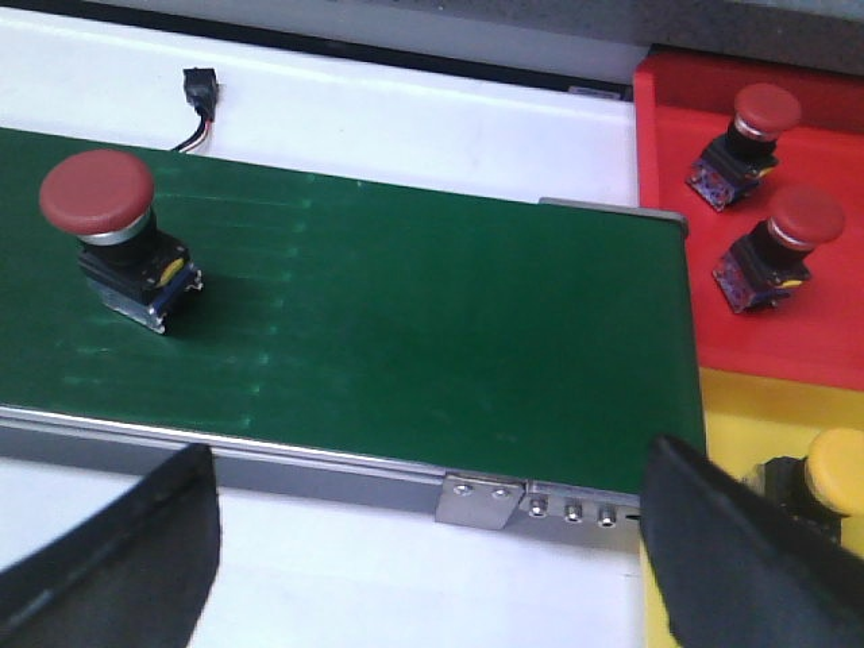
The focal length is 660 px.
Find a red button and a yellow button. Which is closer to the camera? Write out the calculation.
Red button: pixel (97, 192), depth ≈ 24.2 cm
Yellow button: pixel (834, 458), depth ≈ 27.5 cm
Depths: 24.2 < 27.5
Answer: red button
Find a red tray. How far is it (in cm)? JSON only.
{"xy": [807, 340], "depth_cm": 39.3}
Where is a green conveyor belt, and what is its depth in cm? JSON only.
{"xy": [382, 320], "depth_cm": 30.5}
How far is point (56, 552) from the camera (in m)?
0.08
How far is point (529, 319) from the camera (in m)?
0.31
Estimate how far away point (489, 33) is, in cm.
47.1
